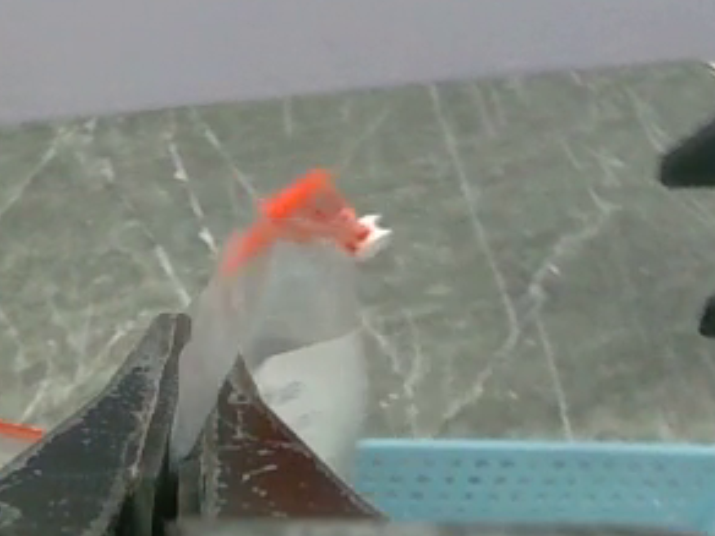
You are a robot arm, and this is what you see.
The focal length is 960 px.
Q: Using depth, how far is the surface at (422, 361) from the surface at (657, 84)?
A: That's roughly 0.49 meters.
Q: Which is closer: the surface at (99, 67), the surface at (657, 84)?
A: The surface at (99, 67) is nearer the lens.
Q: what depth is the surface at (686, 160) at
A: That's 0.39 meters.
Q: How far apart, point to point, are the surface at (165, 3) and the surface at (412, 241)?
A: Just about 0.28 meters.
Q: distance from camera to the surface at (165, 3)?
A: 0.76 meters from the camera.
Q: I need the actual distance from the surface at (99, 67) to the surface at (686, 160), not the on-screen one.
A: approx 0.53 meters
